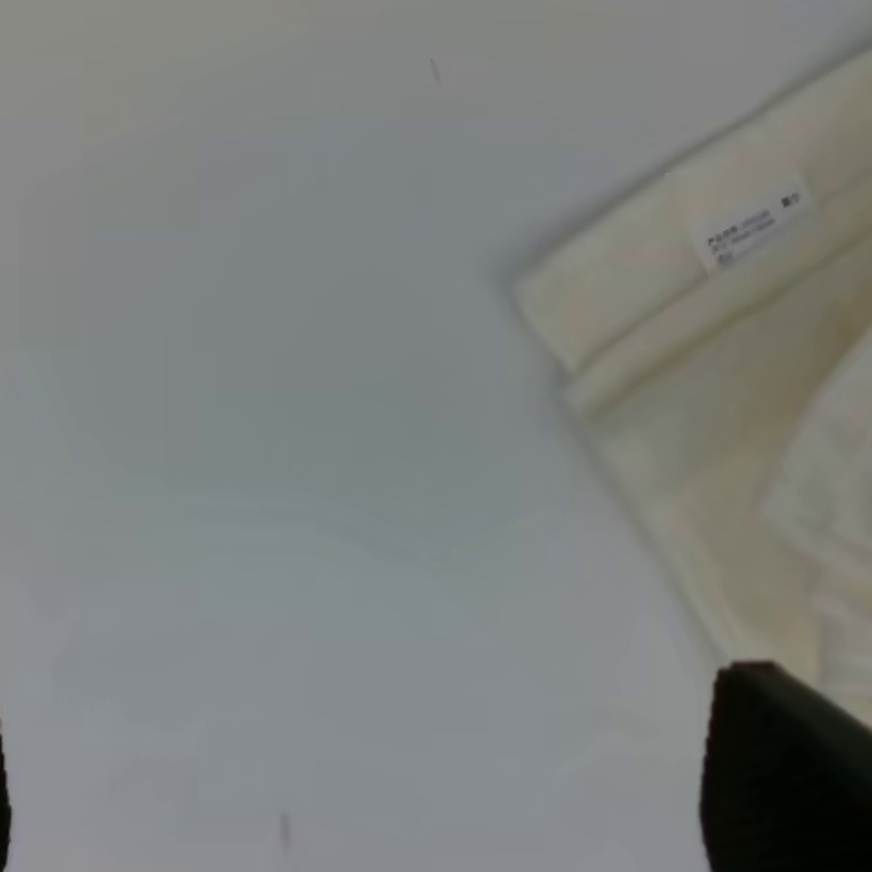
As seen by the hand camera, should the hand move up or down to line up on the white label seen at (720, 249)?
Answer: up
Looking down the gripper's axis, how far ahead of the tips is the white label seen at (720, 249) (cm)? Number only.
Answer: 15.3
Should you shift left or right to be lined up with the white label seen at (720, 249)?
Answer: right
